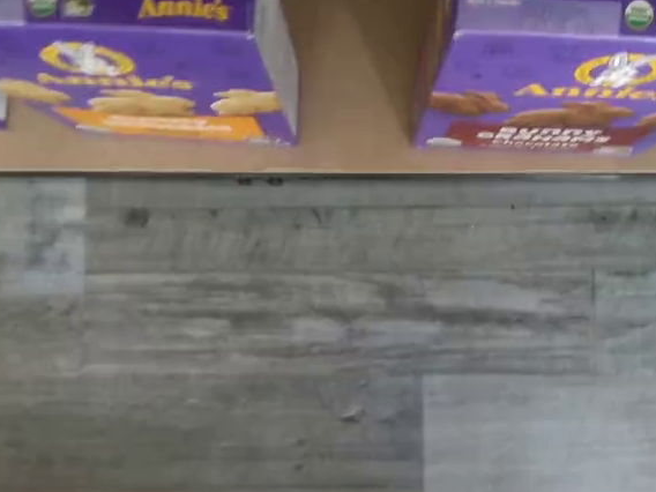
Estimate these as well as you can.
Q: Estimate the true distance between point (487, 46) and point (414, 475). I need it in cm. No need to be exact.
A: 34 centimetres.
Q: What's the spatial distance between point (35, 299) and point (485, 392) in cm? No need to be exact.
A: 33 centimetres.
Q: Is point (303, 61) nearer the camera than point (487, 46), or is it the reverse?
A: Point (487, 46).
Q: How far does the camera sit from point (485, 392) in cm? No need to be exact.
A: 50 centimetres.
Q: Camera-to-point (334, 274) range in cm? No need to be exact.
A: 51 centimetres.
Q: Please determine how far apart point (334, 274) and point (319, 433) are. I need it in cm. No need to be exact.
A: 12 centimetres.
